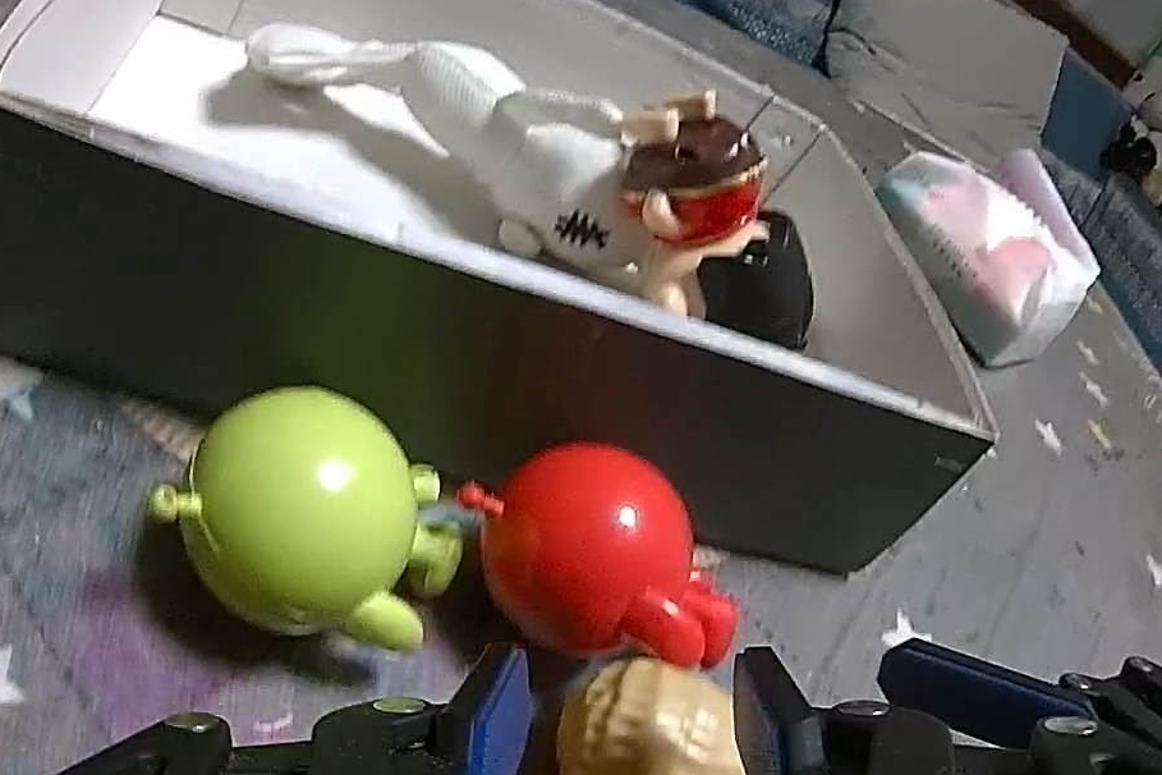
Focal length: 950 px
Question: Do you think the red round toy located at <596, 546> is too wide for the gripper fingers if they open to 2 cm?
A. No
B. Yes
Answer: B

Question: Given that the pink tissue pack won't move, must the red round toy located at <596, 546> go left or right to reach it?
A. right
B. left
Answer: A

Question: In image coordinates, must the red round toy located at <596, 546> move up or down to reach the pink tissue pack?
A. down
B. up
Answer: B

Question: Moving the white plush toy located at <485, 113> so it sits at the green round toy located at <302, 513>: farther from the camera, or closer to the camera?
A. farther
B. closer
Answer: B

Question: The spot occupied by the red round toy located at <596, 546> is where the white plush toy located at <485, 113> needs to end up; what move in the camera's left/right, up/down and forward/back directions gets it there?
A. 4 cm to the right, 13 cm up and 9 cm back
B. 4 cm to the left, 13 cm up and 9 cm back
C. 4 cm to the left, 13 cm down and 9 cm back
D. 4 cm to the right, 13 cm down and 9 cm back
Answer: D

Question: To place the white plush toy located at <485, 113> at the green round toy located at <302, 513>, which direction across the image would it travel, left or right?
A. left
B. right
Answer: A

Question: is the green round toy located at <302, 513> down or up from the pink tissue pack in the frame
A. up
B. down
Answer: B

